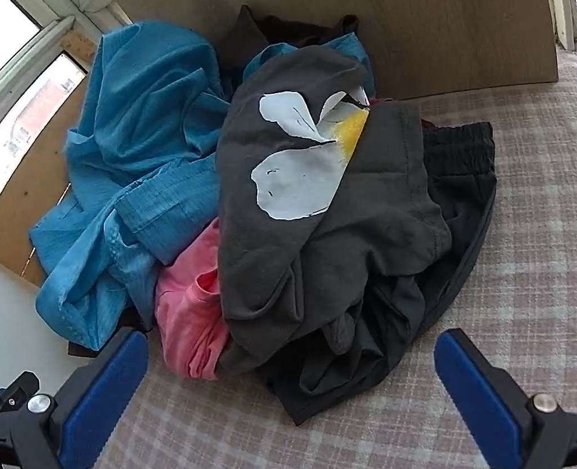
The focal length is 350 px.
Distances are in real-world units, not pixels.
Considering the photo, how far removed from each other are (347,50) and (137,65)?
248 millimetres

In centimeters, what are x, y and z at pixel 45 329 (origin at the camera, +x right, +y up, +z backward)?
(-37.5, -14.7, -42.2)

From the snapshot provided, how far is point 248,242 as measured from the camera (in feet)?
0.742

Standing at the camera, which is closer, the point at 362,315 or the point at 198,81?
the point at 362,315

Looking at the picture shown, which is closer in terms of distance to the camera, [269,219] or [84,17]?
[269,219]

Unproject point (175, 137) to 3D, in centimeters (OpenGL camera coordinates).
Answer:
(-14.3, 12.3, -40.8)

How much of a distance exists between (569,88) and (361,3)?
27.3cm

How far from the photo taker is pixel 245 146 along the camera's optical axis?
0.801ft

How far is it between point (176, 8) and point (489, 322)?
526mm

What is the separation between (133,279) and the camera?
312mm

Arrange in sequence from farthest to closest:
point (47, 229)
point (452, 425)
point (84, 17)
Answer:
point (84, 17) → point (47, 229) → point (452, 425)

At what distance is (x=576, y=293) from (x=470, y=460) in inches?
6.07

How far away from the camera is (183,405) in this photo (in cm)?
34.0

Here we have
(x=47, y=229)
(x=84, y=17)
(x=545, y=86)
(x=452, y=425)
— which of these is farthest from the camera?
(x=84, y=17)

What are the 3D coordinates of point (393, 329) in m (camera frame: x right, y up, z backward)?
(0.079, -0.071, -0.245)

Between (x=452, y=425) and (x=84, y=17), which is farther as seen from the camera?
(x=84, y=17)

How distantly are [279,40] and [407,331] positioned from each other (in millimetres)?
350

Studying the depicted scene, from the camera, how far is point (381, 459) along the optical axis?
0.726ft

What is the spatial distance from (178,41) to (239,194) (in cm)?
27.7

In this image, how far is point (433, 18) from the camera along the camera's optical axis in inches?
12.09

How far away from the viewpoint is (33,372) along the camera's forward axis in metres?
0.395

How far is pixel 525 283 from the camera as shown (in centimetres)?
23.3

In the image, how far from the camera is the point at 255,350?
0.771ft
